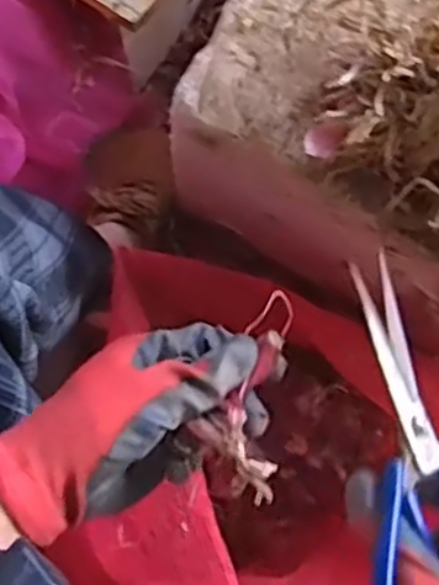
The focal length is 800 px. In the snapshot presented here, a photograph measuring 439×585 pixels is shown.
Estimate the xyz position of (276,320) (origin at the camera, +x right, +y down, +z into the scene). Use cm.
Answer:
(2.9, 1.3, 41.7)

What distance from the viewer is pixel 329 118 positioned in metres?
0.528

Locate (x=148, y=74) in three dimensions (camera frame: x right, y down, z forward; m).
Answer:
(-0.084, -0.258, 0.919)

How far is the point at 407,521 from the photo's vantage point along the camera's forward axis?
38.8cm

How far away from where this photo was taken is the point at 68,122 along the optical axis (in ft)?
2.700

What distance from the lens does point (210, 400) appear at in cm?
40.4

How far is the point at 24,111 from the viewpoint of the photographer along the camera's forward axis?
31.99 inches

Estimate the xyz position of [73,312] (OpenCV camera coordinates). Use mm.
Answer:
(-116, 14, 639)

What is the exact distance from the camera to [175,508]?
1.926ft

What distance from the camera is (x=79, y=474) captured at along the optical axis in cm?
37.7

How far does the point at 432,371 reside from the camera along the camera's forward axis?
64.6 centimetres

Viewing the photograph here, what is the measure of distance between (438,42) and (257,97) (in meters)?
0.154

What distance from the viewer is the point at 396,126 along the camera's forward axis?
525mm

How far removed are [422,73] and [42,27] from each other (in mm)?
463
